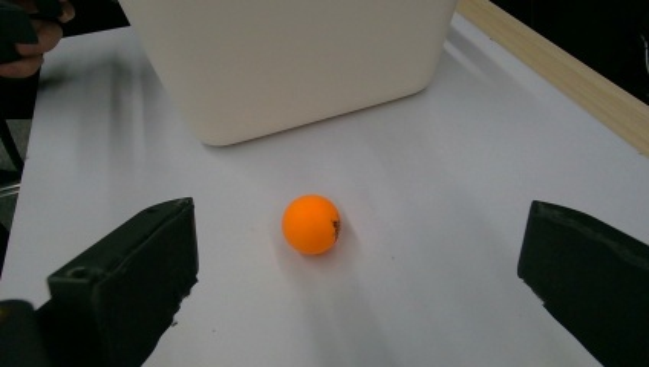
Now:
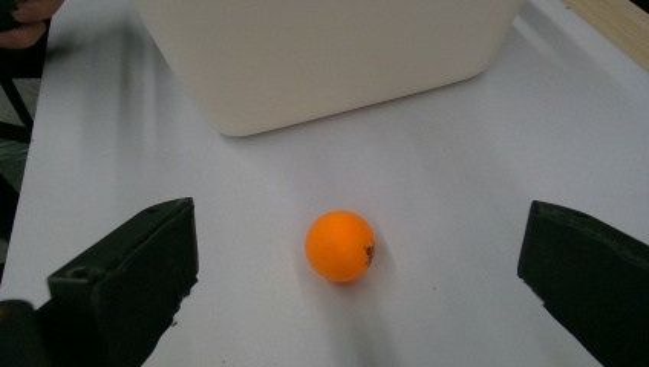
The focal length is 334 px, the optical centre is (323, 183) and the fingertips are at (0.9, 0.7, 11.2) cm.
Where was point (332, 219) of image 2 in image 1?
[303, 200]
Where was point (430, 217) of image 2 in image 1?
[388, 202]
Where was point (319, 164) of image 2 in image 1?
[291, 166]
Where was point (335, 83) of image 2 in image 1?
[302, 96]
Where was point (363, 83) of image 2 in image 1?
[326, 96]
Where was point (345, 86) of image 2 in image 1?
[310, 98]
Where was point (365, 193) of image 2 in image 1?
[331, 187]
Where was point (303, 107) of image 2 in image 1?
[276, 118]
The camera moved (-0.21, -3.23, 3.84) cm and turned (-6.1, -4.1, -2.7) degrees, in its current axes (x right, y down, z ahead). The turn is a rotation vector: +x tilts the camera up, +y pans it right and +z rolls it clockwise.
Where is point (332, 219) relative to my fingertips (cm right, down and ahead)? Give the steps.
Match in image 1: (303, 200)
Lens distortion: small
With the camera's turn undone = (303, 200) rotated by (6.1, 4.1, 2.7) degrees = (327, 164)
Disparity in y = 164 - 219 = -55 px
Pixels from centre = 164 - 183 = -19 px
Depth = (focal length * move down - pixels from centre * move ahead) / disparity = (334 * (-3.23) - (-19) * 3.84) / (-55) = (-1078.82 - (-72.96)) / (-55) = -1005.86 / (-55) = 18.3 cm
Right of the camera = (x - centre x) * depth / focal length = (332 - 323) * 18.3 / 334 = 0.5 cm
Down from the camera = (y - centre y) * depth / focal length = (219 - 183) * 18.3 / 334 = 2.0 cm
Offset = (right, down, depth) - fingertips = (0.5, 2.0, 18.3) - (0.9, 0.7, 11.2) = (-0.4, 1.3, 7.1) cm
Between the fingers? no
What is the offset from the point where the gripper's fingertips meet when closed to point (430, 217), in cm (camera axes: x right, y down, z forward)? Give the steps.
Match in image 1: (388, 202)
Lens distortion: small
With the camera's turn undone = (388, 202) rotated by (6.1, 4.1, 2.7) degrees = (413, 170)
Disparity in y = 170 - 217 = -47 px
Pixels from centre = 170 - 183 = -13 px
Depth = (focal length * move down - pixels from centre * move ahead) / disparity = (334 * (-3.23) - (-13) * 3.84) / (-47) = (-1078.82 - (-49.92)) / (-47) = -1028.9 / (-47) = 21.9 cm
Right of the camera = (x - centre x) * depth / focal length = (430 - 323) * 21.9 / 334 = 7.0 cm
Down from the camera = (y - centre y) * depth / focal length = (217 - 183) * 21.9 / 334 = 2.2 cm
Offset = (right, down, depth) - fingertips = (7.0, 2.2, 21.9) - (0.9, 0.7, 11.2) = (6.1, 1.5, 10.7) cm
Between the fingers? no
